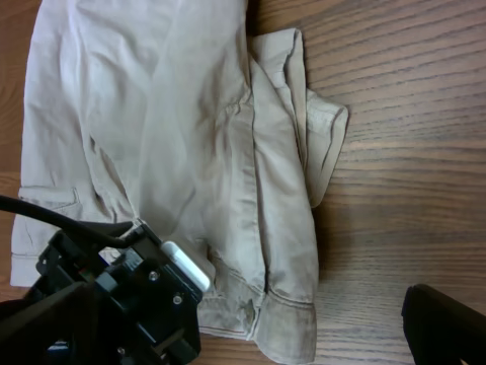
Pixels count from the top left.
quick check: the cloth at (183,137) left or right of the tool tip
left

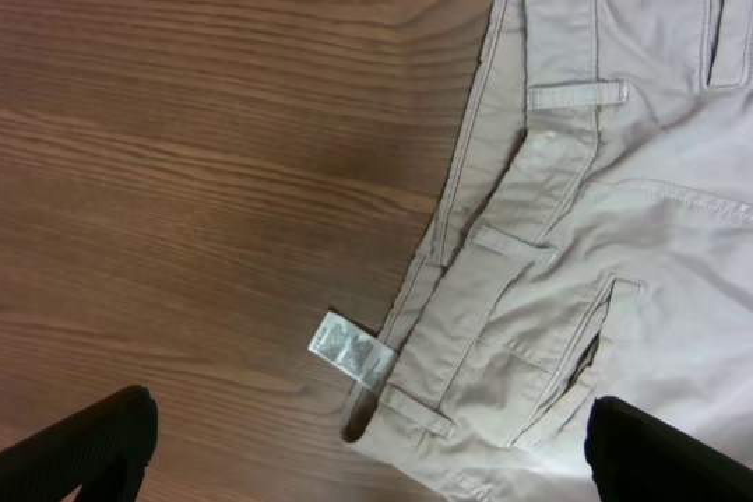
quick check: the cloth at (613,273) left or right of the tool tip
right

